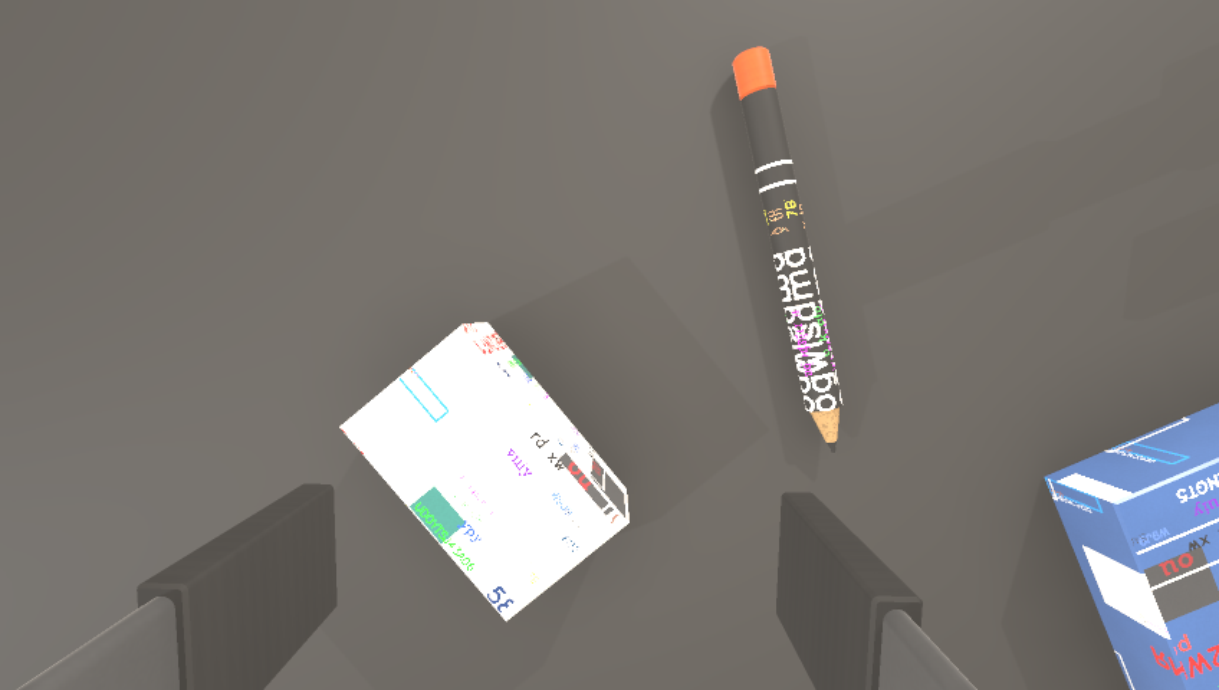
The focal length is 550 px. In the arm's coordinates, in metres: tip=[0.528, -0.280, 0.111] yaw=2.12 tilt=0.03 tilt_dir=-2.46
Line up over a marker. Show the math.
Marker: at (788, 239)
Where the gripper would land: (575, 473)
Offset right in the picture: about 0.068 m
Offset up in the picture: about 0.075 m
Picture right, in the arm's axes = (cos(yaw), sin(yaw)) = (cos(2.12), sin(2.12)) = (-0.522, 0.853)
Picture up, in the arm's axes = (-sin(yaw), cos(yaw)) = (-0.853, -0.522)
Move = offset right * picture right + offset up * picture up = 0.068 * (-0.522, 0.853) + 0.075 * (-0.853, -0.522) = (-0.099, 0.019) m
Goal = tip + move = (0.528, -0.280) + (-0.099, 0.019) = (0.429, -0.261) m
Distance to move = sqrt((-0.099)^2 + 0.019^2) = 0.101 m
Lined up before the move (within 0.02 m)? 0.101 >= 0.02, so no
